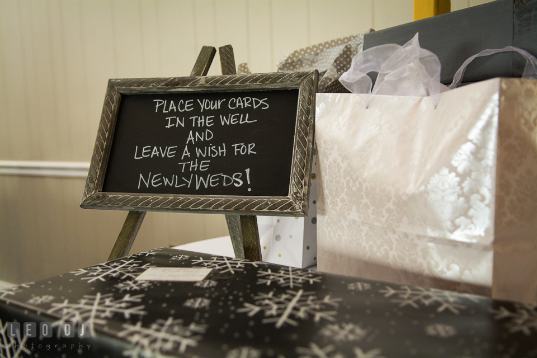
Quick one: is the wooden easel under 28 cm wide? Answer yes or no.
yes
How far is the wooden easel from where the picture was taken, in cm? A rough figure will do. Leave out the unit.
70
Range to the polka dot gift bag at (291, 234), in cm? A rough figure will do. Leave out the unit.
76
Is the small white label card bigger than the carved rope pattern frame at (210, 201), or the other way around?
carved rope pattern frame
